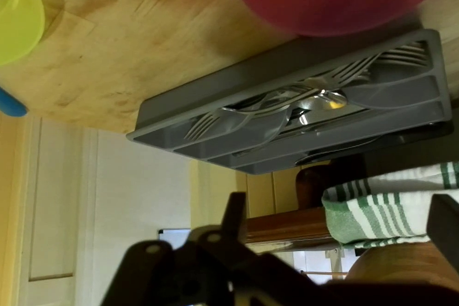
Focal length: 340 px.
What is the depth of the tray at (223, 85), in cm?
32.5
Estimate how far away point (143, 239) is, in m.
1.774
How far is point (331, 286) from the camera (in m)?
0.089
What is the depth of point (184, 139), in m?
0.384
